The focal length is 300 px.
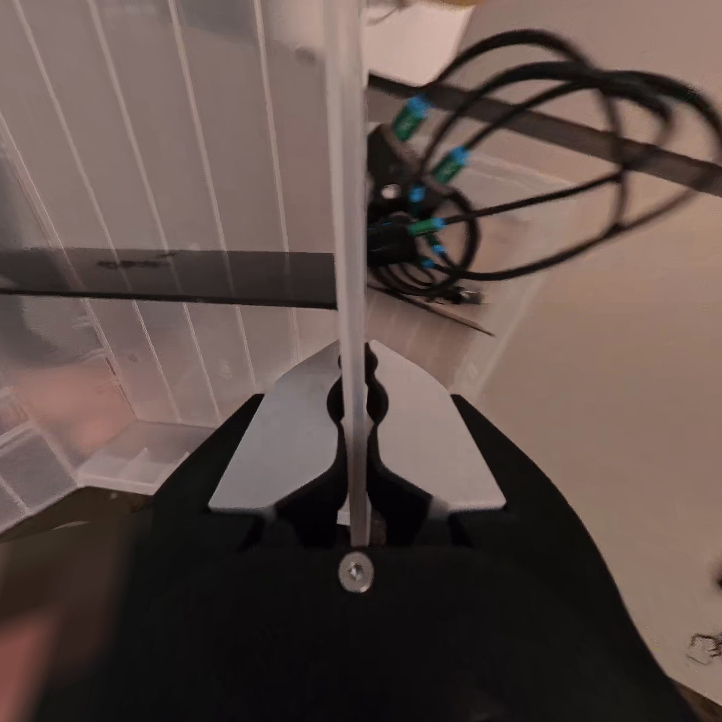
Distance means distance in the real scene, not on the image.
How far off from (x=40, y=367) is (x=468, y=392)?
0.409 meters

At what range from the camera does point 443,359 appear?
1.380ft

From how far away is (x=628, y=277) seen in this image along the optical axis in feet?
1.123

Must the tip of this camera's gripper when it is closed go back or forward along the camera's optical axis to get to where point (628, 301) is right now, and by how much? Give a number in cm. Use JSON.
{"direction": "forward", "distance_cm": 20.2}

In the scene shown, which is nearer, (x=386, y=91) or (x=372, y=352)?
(x=372, y=352)

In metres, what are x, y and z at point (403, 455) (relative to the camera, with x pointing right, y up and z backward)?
(0.010, -0.023, -0.075)

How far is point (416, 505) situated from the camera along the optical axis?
2.63 inches

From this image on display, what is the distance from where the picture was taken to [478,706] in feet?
0.123

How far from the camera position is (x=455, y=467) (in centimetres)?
7.2

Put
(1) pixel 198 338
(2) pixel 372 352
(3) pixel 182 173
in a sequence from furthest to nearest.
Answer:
1. (1) pixel 198 338
2. (3) pixel 182 173
3. (2) pixel 372 352

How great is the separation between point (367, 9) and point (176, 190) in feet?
1.248

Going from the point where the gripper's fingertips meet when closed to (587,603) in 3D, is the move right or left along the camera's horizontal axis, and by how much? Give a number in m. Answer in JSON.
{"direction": "right", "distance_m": 0.038}

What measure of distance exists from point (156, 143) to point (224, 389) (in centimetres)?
14.1

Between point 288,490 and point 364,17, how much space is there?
0.505 meters

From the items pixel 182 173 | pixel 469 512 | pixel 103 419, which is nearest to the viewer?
pixel 469 512

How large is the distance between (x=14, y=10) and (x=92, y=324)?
5.61 inches

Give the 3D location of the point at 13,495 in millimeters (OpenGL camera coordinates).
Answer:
(-210, -81, -183)

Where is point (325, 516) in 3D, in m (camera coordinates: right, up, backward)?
(-0.009, -0.038, -0.075)

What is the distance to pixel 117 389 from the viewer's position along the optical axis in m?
0.222

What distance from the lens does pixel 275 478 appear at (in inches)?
2.74

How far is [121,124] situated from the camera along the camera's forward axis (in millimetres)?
139

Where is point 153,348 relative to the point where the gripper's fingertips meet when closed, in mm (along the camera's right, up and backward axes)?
(-137, 1, -57)

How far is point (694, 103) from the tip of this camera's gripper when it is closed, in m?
0.429

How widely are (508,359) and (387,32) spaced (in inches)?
16.18

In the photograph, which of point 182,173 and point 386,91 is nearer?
point 182,173

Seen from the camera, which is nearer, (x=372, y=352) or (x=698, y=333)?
(x=372, y=352)

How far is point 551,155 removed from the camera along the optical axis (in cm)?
33.6
